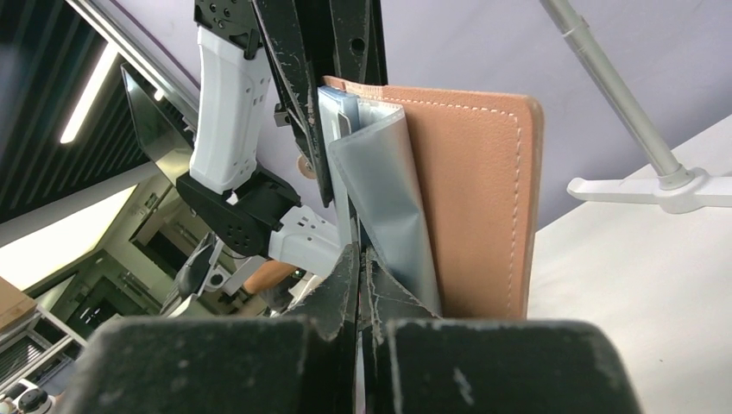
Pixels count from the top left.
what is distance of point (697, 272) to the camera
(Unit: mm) 375
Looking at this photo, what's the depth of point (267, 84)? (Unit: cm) 36.4
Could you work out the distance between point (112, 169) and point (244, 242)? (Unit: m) 4.452
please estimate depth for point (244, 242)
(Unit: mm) 441
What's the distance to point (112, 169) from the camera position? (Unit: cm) 402.8
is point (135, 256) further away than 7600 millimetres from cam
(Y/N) N.
